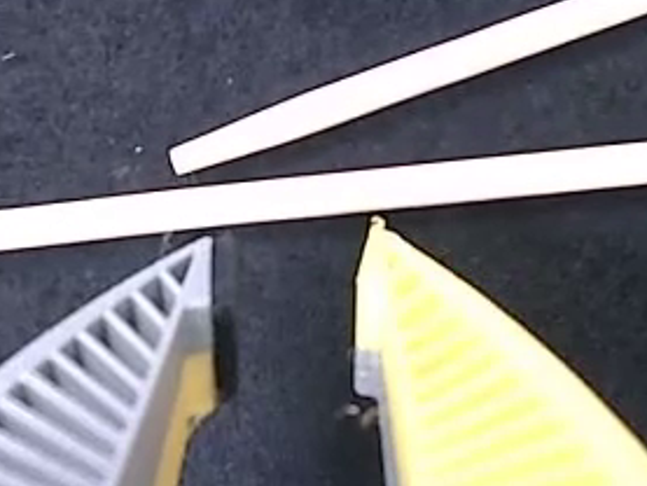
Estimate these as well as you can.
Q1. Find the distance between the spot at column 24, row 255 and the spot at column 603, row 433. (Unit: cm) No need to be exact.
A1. 9 cm

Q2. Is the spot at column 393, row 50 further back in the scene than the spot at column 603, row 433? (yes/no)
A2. Yes

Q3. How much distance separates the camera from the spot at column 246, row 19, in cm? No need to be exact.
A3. 15 cm

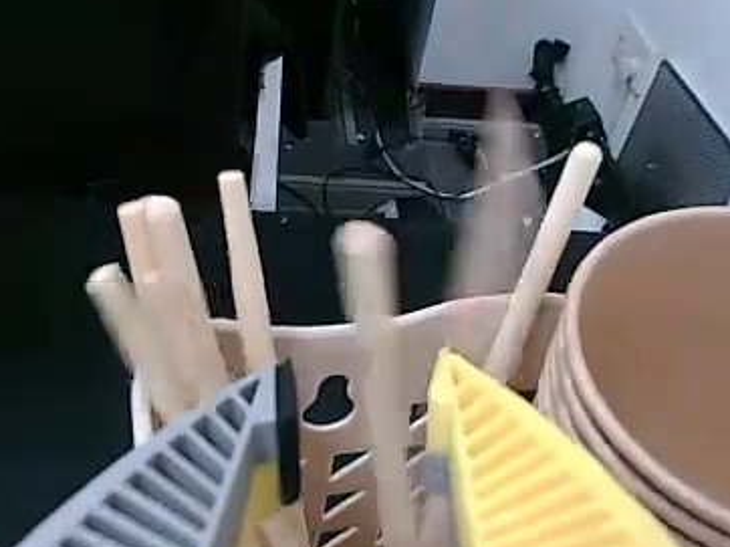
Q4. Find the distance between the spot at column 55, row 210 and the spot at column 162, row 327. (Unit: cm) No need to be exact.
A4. 28 cm

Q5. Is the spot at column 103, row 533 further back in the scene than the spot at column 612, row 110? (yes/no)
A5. No

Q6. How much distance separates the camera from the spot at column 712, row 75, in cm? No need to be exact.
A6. 139 cm

